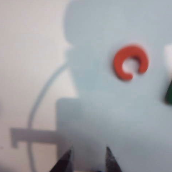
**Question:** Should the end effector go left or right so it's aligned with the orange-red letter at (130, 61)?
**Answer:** Right.

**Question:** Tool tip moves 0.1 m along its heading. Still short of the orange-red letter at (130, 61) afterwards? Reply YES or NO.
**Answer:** NO.

